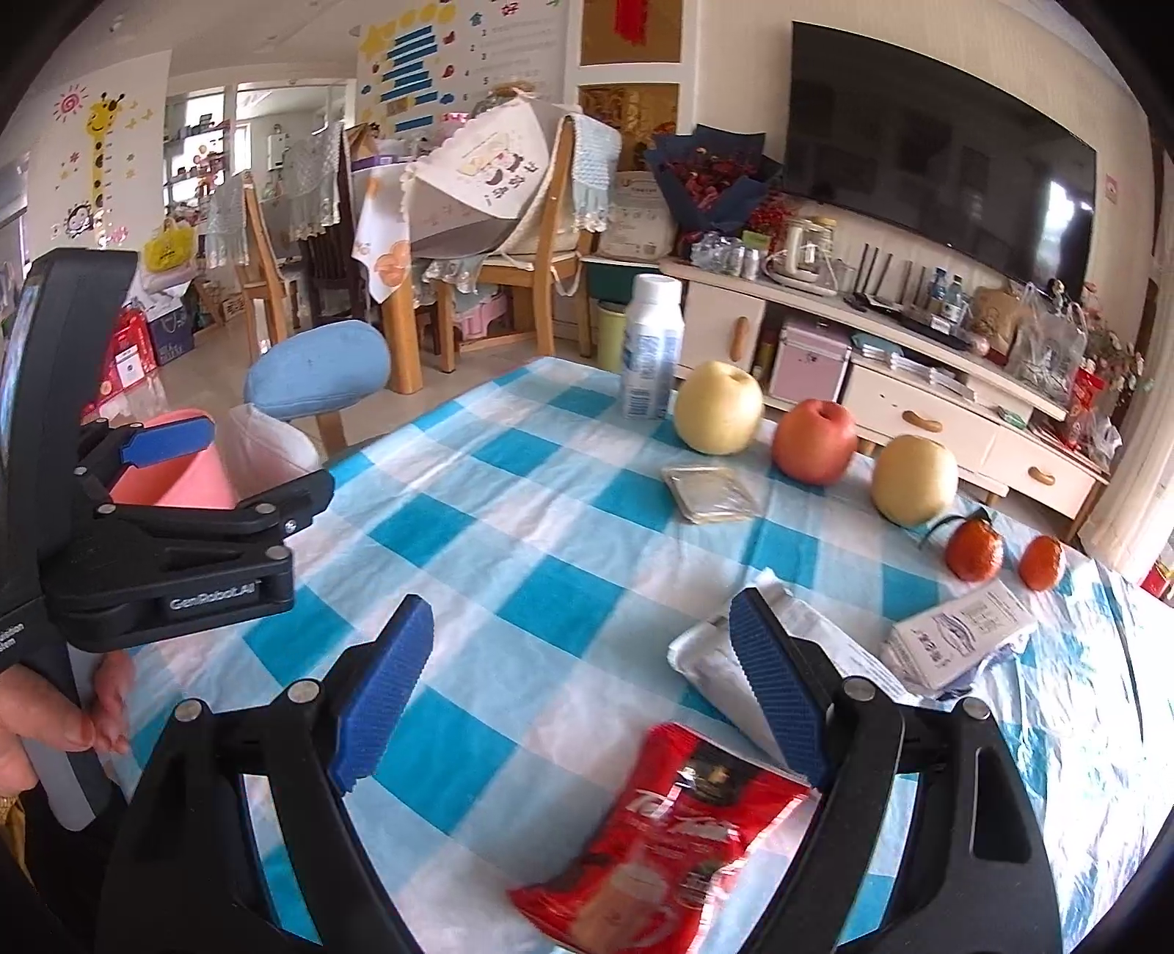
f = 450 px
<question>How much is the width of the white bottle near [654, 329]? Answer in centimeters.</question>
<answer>Maybe 5.0 cm.</answer>
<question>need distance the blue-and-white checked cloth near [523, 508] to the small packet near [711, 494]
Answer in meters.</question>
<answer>Around 0.137 m, point to point.</answer>
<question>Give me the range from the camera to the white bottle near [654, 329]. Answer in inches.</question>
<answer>Looks like 14.6 in.</answer>
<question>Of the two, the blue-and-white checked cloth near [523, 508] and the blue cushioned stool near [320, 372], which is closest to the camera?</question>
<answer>The blue-and-white checked cloth is nearer.</answer>
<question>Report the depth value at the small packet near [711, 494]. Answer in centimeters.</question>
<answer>I'd estimate 32.2 cm.</answer>
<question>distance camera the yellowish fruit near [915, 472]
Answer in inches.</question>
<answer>Approximately 11.2 in.</answer>
